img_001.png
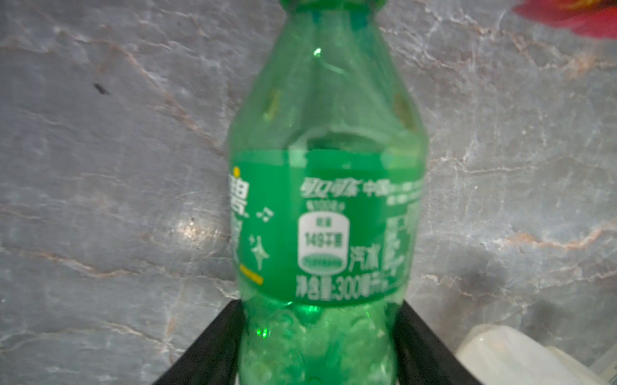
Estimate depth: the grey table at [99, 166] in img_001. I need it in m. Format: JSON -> {"value_m": 0.090}
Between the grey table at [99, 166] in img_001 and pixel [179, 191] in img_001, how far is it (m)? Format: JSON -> {"value_m": 0.031}
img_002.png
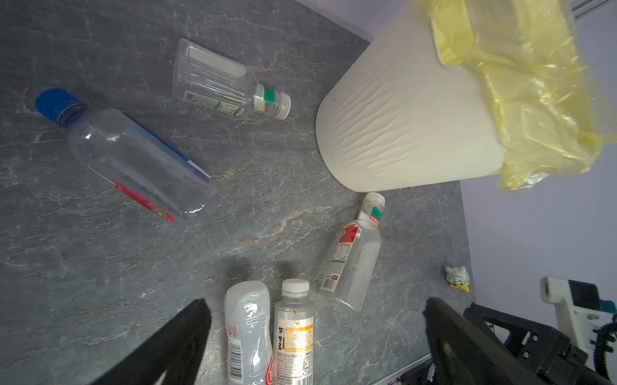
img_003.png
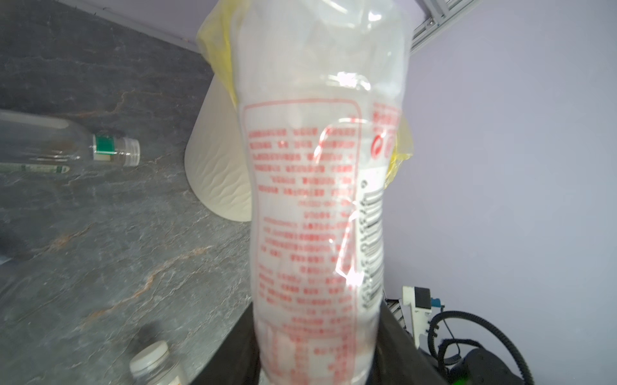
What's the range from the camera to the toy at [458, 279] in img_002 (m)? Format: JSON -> {"value_m": 0.528}
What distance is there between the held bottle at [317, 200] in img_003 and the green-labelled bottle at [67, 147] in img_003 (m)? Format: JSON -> {"value_m": 0.385}
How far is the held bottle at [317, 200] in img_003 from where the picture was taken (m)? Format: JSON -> {"value_m": 0.057}
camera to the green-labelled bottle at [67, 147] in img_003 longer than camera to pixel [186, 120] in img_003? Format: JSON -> {"value": false}
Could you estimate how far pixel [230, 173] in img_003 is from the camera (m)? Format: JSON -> {"value_m": 0.290}
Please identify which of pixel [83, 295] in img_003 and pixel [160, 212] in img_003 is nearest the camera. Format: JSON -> {"value": "pixel [83, 295] in img_003"}
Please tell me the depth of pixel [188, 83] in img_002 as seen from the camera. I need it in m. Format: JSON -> {"value_m": 0.264}
